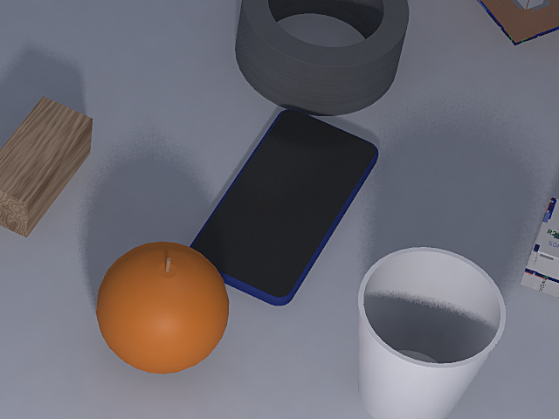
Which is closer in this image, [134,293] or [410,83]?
[134,293]

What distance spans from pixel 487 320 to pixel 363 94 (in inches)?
8.92

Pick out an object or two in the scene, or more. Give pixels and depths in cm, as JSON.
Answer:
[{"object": "phone", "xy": [285, 206], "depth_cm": 131.7}, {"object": "cup", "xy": [425, 326], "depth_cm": 124.9}]

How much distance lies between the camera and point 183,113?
53.79 inches

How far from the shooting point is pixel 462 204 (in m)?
1.346

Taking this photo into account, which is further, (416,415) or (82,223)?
(82,223)

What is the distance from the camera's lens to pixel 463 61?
1.425m

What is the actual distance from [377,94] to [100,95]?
0.594 feet

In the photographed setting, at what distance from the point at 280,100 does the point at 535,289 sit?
0.685 ft

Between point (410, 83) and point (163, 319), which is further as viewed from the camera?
point (410, 83)

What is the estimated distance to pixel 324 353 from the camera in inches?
49.61

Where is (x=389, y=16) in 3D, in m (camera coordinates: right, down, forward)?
(0.072, -0.125, 1.376)

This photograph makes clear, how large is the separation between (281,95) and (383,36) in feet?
0.250

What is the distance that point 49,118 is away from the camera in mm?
1307

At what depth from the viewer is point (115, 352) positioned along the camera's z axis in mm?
1212

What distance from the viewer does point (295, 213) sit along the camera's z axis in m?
1.314

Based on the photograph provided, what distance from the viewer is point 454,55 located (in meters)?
1.428

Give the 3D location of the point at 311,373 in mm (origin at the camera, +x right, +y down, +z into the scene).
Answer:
(19, 96, 1250)
